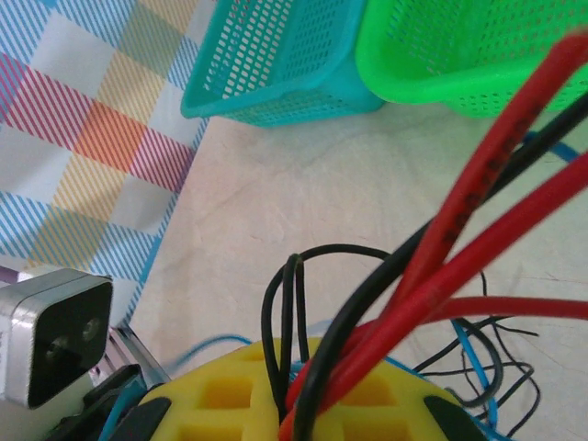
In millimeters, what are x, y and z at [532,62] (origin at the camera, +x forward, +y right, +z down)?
(171, 116, -76)

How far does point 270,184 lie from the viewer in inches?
17.56

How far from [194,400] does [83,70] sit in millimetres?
615

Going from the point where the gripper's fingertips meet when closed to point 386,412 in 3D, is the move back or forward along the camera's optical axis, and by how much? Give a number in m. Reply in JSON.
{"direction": "back", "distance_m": 0.034}

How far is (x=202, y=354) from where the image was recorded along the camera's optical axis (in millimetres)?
438

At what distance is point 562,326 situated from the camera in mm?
211

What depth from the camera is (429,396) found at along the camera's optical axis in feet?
0.206

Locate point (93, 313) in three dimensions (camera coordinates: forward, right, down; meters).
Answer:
(0.152, -0.083, 0.039)

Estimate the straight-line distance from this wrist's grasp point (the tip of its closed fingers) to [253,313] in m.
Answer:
0.316

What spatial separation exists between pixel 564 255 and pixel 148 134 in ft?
1.956

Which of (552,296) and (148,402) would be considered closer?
(148,402)

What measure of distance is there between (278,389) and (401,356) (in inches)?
9.23

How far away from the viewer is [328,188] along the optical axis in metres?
0.377

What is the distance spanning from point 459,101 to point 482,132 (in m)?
0.051

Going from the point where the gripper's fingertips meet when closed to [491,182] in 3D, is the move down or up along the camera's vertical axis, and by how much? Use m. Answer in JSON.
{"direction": "up", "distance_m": 0.040}

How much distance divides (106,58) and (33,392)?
1.852ft

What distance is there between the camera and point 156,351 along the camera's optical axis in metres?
0.512

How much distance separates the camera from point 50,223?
0.545m

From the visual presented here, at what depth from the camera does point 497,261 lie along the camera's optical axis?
24.6cm

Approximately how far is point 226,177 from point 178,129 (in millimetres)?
198

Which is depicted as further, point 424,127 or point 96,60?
point 96,60

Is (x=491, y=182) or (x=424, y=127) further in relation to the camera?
(x=424, y=127)

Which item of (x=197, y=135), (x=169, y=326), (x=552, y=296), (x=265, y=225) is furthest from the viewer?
(x=197, y=135)

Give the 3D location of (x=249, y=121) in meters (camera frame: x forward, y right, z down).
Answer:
(0.452, -0.050, -0.125)

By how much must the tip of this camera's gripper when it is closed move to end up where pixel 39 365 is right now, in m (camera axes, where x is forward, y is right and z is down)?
(0.036, -0.092, 0.017)

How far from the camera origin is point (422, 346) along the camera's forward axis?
263mm

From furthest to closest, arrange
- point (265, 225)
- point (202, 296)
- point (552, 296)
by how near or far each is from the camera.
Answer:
point (202, 296), point (265, 225), point (552, 296)
